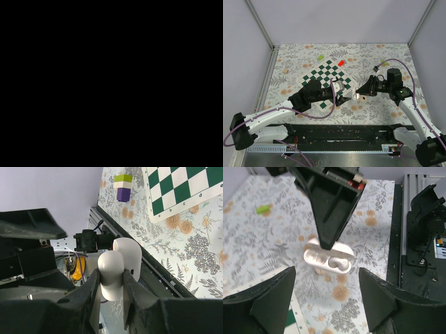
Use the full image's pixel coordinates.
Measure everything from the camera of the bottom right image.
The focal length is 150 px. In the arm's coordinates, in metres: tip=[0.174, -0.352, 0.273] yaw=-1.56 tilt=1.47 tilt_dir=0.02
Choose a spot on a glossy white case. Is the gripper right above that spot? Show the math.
Glossy white case: pixel (328, 259)
Going straight down, the gripper lands at: (344, 319)
Gap right in the picture ≈ -0.005 m
Gap up in the picture ≈ 0.039 m
Picture right, in the arm's axes = (cos(yaw), sin(yaw)) = (cos(-1.56), sin(-1.56)) = (0.011, -1.000)
Picture up, in the arm's axes = (-sin(yaw), cos(yaw)) = (1.000, 0.011)
Move = gap right × picture right + gap up × picture up = -0.005 × (0.011, -1.000) + 0.039 × (1.000, 0.011) = (0.039, 0.005) m
New position = tip + move = (0.174, -0.352) + (0.039, 0.005) = (0.213, -0.347) m
Distance to move = √(0.039² + 0.005²) = 0.039 m
Lined up (within 0.02 m)? 0.039 ≥ 0.02, so no
